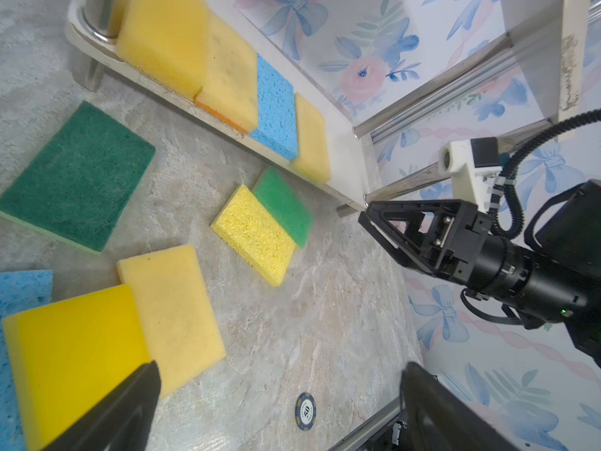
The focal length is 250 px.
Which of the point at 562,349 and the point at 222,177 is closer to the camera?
the point at 222,177

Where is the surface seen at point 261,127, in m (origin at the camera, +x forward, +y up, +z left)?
(0.305, 0.110, 0.048)

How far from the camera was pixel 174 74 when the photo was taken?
0.734 ft

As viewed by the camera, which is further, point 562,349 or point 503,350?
point 503,350

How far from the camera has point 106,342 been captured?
172 millimetres

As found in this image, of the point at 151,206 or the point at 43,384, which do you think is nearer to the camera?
the point at 43,384

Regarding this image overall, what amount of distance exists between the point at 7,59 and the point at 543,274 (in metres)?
0.511

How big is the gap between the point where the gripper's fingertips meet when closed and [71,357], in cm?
15.7

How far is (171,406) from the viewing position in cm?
22.0

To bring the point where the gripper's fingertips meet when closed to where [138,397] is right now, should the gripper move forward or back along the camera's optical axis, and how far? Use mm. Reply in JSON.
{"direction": "back", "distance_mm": 19}

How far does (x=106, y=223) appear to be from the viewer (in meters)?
0.205

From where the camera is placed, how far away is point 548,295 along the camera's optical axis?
10.05 inches

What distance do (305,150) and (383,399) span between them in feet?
1.501

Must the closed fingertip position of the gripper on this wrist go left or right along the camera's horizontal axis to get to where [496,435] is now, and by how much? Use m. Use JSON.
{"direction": "right", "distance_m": 0.056}

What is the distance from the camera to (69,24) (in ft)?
0.609

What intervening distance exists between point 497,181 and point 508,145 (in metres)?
0.156

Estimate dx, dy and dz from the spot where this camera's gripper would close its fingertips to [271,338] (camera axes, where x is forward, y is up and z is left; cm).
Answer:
(23.5, -8.6, 3.1)

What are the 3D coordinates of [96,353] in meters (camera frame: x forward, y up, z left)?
(0.165, -0.085, 0.145)

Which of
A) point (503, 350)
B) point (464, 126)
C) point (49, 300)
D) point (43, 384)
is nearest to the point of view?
point (43, 384)

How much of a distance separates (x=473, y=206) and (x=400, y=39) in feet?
1.900

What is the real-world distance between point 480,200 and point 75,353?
0.375 m

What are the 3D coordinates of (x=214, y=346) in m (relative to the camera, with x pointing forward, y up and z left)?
(0.246, -0.115, 0.088)

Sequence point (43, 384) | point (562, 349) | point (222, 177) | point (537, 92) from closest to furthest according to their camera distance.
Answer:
1. point (43, 384)
2. point (222, 177)
3. point (537, 92)
4. point (562, 349)

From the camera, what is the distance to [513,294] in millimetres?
264

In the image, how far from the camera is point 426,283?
2.554 feet

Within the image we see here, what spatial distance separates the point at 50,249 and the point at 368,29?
0.704 m

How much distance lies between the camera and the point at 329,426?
36.5 centimetres
